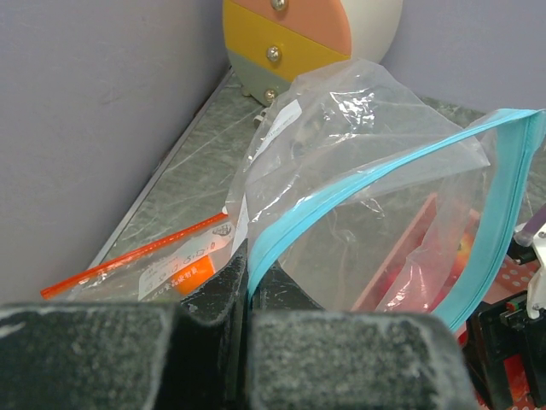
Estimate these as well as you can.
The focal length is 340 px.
est. distance the point at (169, 204) to the orange strip near (137, 256) = 0.094 m.
further back: the orange strip near (137, 256) or the point at (143, 344) = The orange strip near (137, 256).
the point at (531, 308) range from camera = 0.275 m.
the point at (506, 388) observed depth = 0.300 m.
